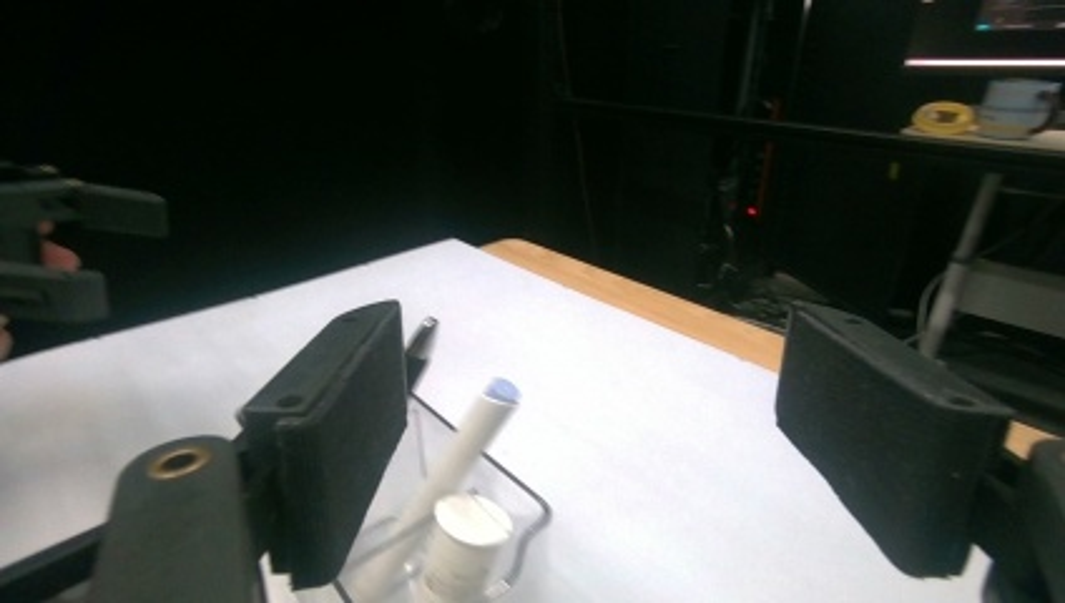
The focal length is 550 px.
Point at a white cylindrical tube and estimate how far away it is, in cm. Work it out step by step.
Pixel: (475, 526)
Edges: (429, 544), (493, 559)
Apparent span = √((493 - 429)² + (559 - 544)²) = 66 px
Physical span ≈ 2.3 cm
Distance from the camera = focal length · physical span / apparent span = 550 · 2.3 / 66 = 19.2 cm
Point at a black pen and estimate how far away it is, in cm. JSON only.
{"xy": [420, 347], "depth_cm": 21.8}
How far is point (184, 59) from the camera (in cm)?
77.5
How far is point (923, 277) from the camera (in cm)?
169.1
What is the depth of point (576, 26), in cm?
145.8
